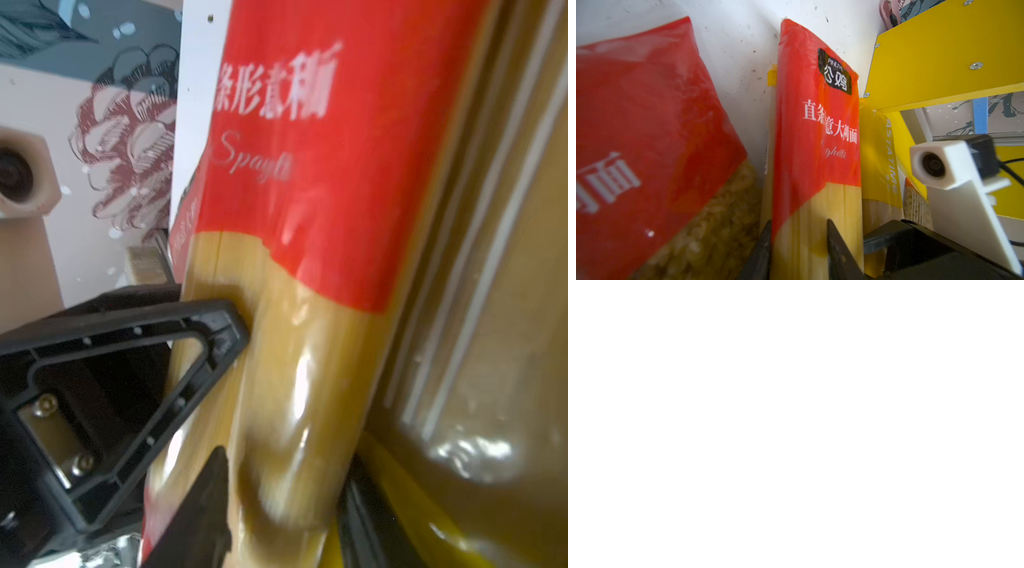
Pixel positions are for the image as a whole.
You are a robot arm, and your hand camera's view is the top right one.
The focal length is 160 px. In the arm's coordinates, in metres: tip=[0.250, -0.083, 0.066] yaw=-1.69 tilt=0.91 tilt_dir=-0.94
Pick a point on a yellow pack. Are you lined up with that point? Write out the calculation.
Yellow pack: pixel (876, 150)
Where the gripper would land if lowered straight down: (797, 227)
Offset right in the image ~ 0.168 m
Offset up in the image ~ 0.045 m
Image right, in the arm's axes = (cos(yaw), sin(yaw)) = (cos(-1.69), sin(-1.69)) = (-0.119, -0.993)
Image up, in the arm's axes = (-sin(yaw), cos(yaw)) = (0.993, -0.119)
Move = offset right * image right + offset up * image up = 0.168 * (-0.119, -0.993) + 0.045 * (0.993, -0.119) = (0.025, -0.172) m
Goal = tip + move = (0.250, -0.083) + (0.025, -0.172) = (0.275, -0.255) m
Distance to move = sqrt(0.025**2 + (-0.172)**2) = 0.174 m
Lined up (within 0.02 m)? 0.174 >= 0.02, so no
